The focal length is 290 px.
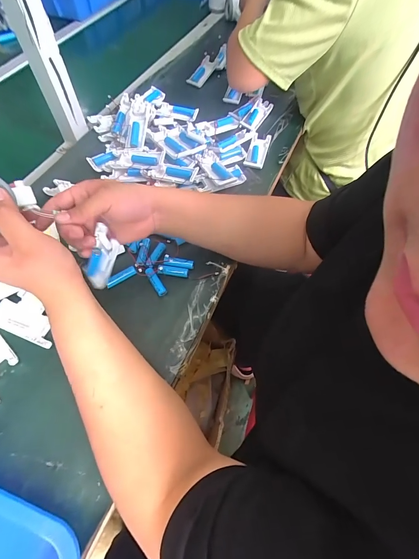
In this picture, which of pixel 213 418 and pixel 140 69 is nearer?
pixel 213 418

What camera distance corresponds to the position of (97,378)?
0.956 ft

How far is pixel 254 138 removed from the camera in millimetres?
610

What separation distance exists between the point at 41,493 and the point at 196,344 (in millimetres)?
246

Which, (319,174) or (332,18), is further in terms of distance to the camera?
(319,174)

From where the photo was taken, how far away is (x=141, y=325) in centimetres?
42.8

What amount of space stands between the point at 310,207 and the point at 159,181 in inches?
10.67

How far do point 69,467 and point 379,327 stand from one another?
39.2 cm

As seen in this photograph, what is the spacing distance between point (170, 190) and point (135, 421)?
0.283 metres

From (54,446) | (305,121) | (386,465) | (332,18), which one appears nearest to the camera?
(386,465)

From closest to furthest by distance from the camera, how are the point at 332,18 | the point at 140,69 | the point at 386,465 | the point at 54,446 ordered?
the point at 386,465
the point at 54,446
the point at 332,18
the point at 140,69

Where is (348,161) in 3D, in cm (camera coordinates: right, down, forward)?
(31.6, -27.0, 64.9)

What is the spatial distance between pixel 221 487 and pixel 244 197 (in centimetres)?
36.2

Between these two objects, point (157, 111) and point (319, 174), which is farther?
point (319, 174)

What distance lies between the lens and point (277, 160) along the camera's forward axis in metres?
0.591

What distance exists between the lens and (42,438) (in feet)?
1.164

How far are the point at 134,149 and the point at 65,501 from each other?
21.27 inches

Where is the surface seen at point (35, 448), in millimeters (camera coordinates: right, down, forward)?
(-213, 206, 348)

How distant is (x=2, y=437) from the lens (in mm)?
354

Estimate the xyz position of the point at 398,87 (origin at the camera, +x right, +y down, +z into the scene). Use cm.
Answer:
(34.5, -35.2, 52.2)

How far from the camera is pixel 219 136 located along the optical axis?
0.607m

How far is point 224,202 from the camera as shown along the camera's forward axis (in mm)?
414

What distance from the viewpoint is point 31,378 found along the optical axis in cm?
38.7
